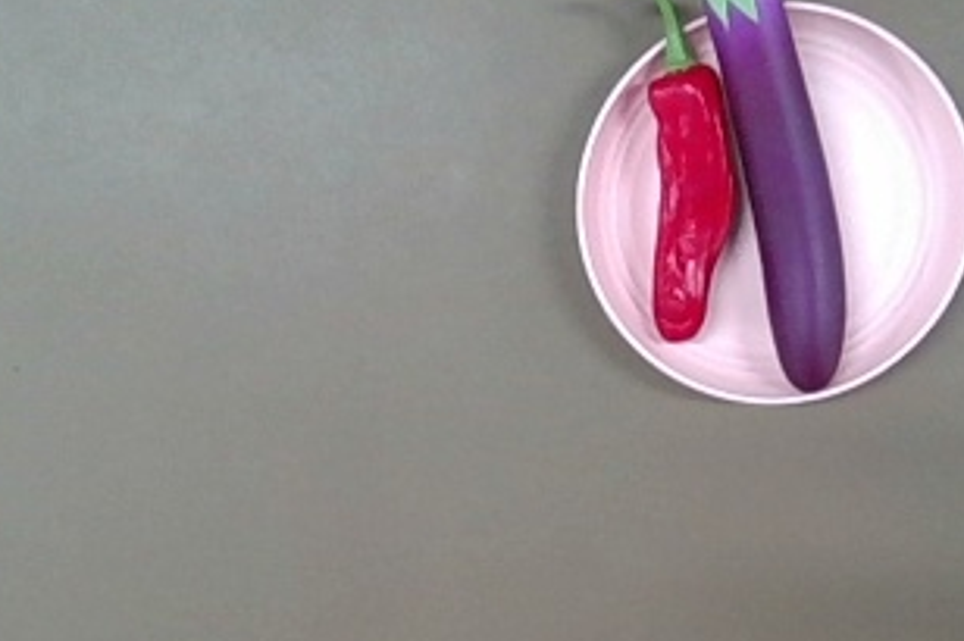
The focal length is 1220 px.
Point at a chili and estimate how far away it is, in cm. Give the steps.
Pixel: (687, 201)
Edges: (676, 7), (701, 322)
Size in the image = √((701 − 676)² + (322 − 7)²) = 316 px
Real size ≈ 15.5 cm
Distance from the camera = focal length × real size / size in the image = 1220 × 15.5 / 316 = 59.8 cm
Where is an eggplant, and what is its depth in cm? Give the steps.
Pixel: (780, 161)
Edges: (732, 134), (815, 116)
Size in the image = √((815 − 732)² + (134 − 116)²) = 85 px
Real size ≈ 4.0 cm
Distance from the camera = focal length × real size / size in the image = 1220 × 4.0 / 85 = 57.4 cm
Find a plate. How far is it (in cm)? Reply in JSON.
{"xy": [902, 195], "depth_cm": 61.7}
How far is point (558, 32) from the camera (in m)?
0.624
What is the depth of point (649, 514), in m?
0.663
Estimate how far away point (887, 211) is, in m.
0.620
